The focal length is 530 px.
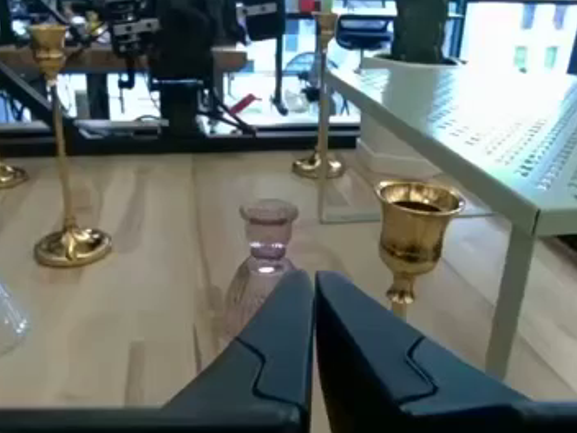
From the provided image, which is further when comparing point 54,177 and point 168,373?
point 54,177

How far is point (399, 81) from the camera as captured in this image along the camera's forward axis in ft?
1.49

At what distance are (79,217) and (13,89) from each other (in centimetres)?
24.5

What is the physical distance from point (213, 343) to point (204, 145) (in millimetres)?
428

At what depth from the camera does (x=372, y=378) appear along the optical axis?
69 millimetres

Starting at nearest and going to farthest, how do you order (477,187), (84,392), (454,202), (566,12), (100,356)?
(454,202) < (477,187) < (84,392) < (100,356) < (566,12)

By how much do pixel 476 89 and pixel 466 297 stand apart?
169mm

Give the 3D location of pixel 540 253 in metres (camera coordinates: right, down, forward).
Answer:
(0.234, 0.034, 0.502)

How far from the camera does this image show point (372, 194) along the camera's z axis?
0.62 m

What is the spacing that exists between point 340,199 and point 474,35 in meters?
4.66

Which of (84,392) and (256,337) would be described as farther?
(84,392)

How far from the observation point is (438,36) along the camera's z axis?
0.64 metres

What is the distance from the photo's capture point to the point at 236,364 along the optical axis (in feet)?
0.22

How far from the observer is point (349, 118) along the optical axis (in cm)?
90.2

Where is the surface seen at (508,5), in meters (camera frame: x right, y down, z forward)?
(1.857, -1.777, 4.489)

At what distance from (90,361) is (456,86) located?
348 mm

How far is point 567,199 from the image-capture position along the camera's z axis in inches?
8.69

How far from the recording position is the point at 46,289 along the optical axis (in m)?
0.41

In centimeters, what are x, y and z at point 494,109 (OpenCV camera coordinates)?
(14.2, -7.4, 37.1)

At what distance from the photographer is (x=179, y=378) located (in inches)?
13.06

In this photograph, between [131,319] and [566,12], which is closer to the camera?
[131,319]

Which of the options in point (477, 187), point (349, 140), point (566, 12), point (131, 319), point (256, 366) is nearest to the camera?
point (256, 366)

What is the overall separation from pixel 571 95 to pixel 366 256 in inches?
8.26
